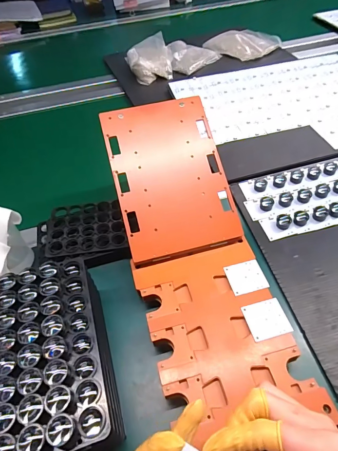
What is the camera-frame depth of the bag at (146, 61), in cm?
85.1
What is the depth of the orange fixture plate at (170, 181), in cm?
45.3
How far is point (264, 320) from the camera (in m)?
0.370
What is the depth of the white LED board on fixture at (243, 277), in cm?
40.8
